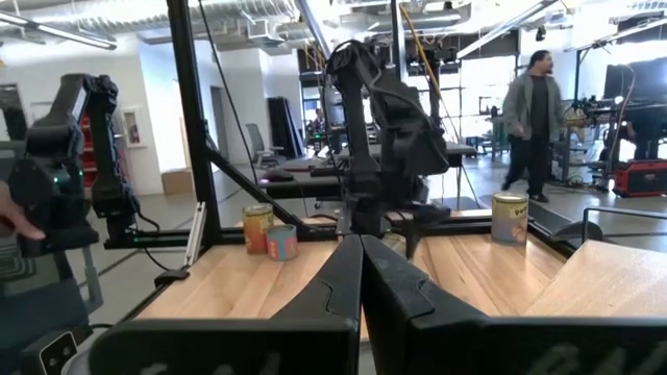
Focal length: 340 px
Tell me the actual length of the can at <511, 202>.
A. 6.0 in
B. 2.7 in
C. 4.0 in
C.

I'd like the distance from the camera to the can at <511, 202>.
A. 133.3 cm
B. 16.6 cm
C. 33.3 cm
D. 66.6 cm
D.

